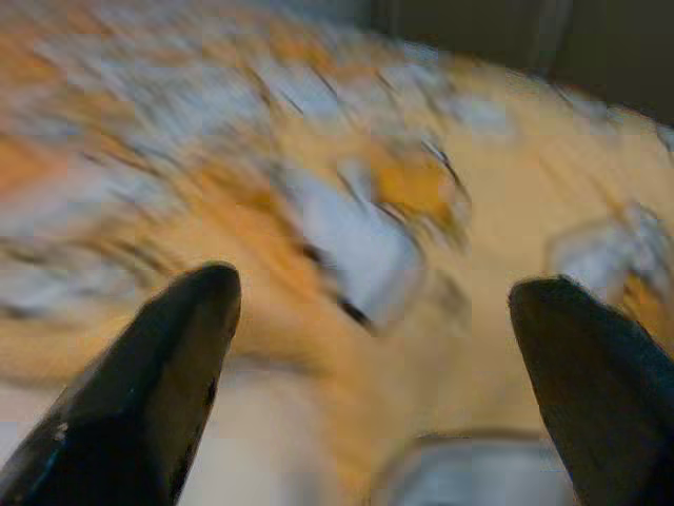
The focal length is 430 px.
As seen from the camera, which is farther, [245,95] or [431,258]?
[245,95]

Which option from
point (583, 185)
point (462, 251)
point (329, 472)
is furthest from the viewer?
point (583, 185)

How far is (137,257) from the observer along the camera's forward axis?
268 millimetres

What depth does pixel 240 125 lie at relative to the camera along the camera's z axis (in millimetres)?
538

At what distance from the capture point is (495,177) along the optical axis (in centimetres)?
48.3

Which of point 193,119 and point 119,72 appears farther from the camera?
point 119,72

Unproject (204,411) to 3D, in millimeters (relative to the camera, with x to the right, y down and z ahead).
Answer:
(-27, 31, 84)

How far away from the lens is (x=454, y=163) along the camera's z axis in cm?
49.6

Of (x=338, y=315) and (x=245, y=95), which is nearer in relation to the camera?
(x=338, y=315)

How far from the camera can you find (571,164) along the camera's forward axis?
534mm

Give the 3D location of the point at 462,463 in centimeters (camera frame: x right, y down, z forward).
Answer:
(6.9, 11.8, 24.3)

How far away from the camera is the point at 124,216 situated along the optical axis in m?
0.363

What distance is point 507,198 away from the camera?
0.449 metres

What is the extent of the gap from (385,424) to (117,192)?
1.051 feet

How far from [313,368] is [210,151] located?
0.334 meters

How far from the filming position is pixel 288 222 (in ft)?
0.827

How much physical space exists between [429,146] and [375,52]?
47.4 centimetres

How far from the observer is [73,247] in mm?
326

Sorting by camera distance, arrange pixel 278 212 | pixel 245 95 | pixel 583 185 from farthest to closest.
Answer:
pixel 245 95
pixel 583 185
pixel 278 212

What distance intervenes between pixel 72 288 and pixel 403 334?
0.201 meters

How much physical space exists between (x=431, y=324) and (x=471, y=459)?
8.1 centimetres

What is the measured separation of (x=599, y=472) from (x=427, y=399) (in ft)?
0.566

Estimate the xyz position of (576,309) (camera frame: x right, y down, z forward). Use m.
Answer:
(0.044, 0.010, 0.080)
